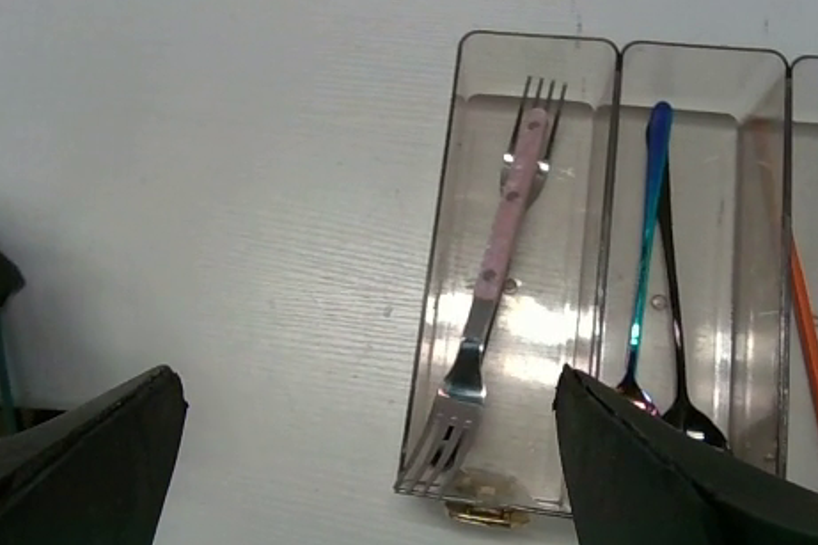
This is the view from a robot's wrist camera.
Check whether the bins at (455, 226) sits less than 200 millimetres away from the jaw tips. No
